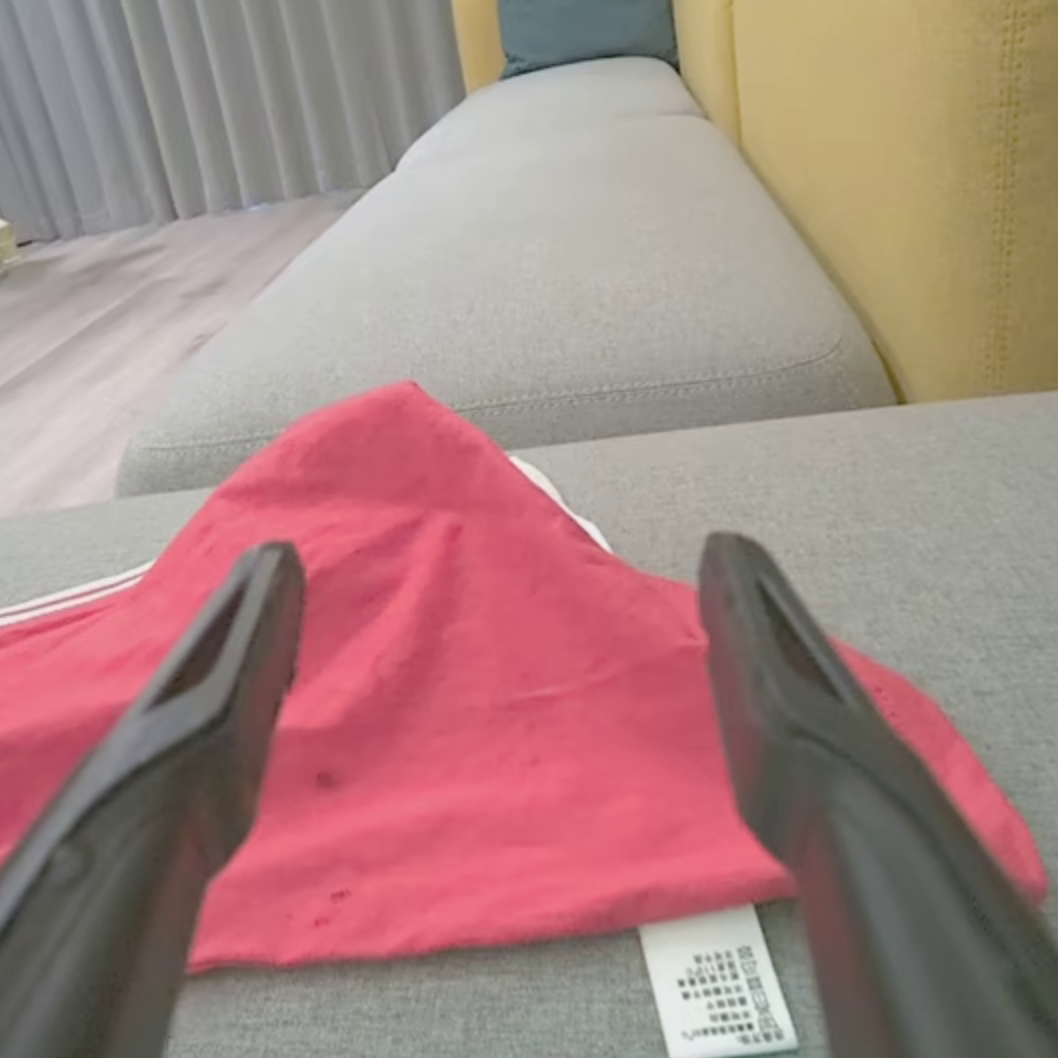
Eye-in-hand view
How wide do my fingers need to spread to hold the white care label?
Approximately 2.5 cm
